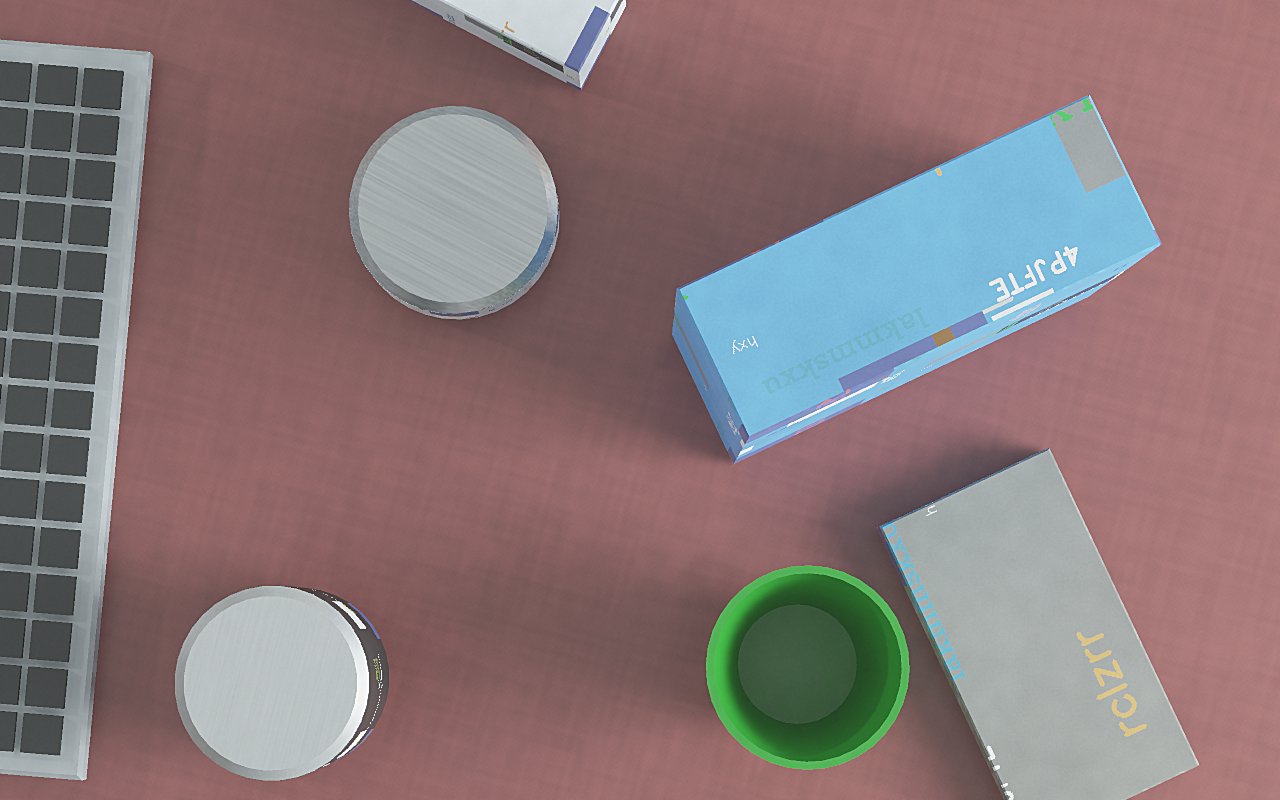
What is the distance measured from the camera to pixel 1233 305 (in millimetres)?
1379

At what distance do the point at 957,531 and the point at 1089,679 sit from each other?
0.080 meters

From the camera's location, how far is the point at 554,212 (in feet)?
4.429

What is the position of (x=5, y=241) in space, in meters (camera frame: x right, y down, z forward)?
(-0.261, -0.065, 1.368)

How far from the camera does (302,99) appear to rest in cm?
138.6

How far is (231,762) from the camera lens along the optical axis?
125.9cm

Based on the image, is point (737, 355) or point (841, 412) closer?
point (737, 355)

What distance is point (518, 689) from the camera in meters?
1.370

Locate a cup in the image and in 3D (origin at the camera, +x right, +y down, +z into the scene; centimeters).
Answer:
(807, 667), at (6.9, 11.0, 136.6)

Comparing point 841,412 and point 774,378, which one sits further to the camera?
point 841,412

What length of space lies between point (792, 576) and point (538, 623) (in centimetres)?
13.3

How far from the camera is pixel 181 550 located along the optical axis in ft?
4.506

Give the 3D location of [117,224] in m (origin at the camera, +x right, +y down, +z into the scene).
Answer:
(-0.215, -0.072, 1.368)

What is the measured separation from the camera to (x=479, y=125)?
134.9 cm

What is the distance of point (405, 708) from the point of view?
136.9 centimetres

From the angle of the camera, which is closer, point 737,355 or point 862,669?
point 737,355

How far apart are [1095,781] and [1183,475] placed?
0.436 feet

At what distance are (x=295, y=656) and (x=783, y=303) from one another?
0.238 metres
